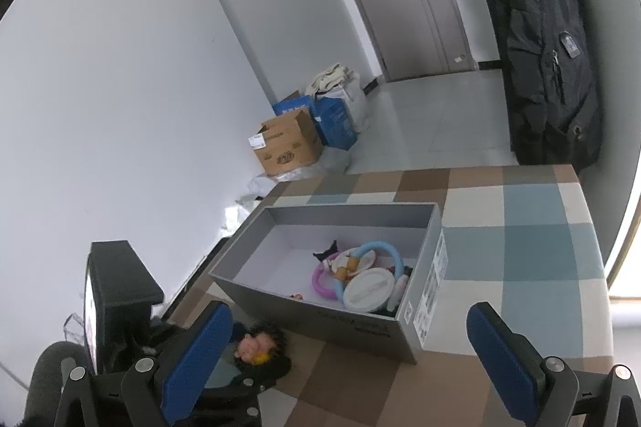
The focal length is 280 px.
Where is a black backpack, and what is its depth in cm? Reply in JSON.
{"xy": [554, 111], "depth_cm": 32.5}
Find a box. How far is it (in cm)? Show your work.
Location: (286, 144)
Edges: (257, 156), (316, 131)
Size in pixels = √((316 − 257)² + (156 − 131)²) = 64 px
True size ≈ 29.1 cm
Depth = focal length × true size / size in pixels = 280 × 29.1 / 64 = 127.3 cm
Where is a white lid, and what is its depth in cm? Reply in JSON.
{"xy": [367, 292], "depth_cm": 20.5}
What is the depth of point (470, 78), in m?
1.89
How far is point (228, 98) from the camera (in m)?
1.13
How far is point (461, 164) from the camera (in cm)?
108.3
